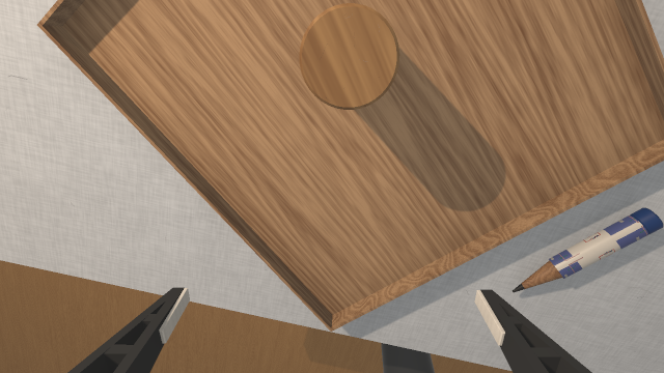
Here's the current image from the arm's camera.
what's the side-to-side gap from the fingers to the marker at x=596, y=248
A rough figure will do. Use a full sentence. Lining my fingers up with the marker at x=596, y=248 takes a sideways move of 19 centimeters to the right.
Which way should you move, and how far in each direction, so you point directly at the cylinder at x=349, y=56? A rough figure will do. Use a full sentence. Centering the claw on the cylinder at x=349, y=56 means moving it 1 centimeter to the right and 7 centimeters up.
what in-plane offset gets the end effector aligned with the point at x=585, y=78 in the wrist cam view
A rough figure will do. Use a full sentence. The end effector points straight at the point at x=585, y=78 after shifting 16 centimeters to the right and 6 centimeters up.
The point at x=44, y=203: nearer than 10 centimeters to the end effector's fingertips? No.
